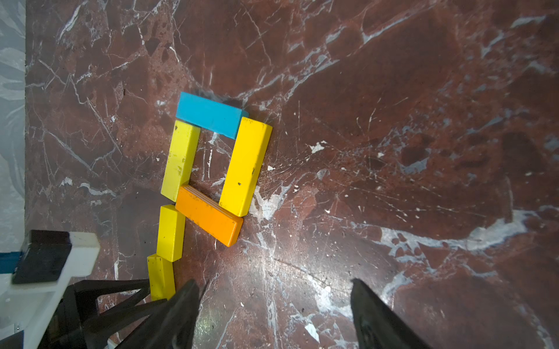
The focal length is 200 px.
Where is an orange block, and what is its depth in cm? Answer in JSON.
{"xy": [195, 205], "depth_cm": 22.5}
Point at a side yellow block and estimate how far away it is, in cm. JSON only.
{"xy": [160, 267], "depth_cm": 25.0}
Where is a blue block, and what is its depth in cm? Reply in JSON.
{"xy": [204, 113], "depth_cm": 21.7}
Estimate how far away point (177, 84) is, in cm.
25.4
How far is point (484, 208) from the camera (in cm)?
13.4
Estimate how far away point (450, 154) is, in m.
0.141
